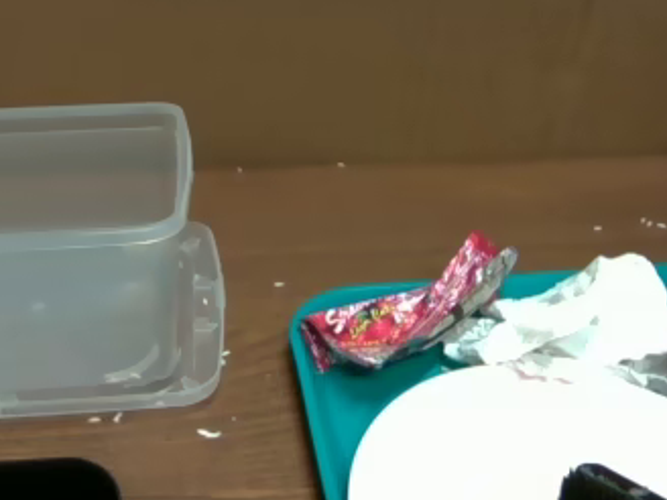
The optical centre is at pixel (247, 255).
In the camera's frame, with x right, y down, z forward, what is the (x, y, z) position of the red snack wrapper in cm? (6.8, 4.3, 36.4)
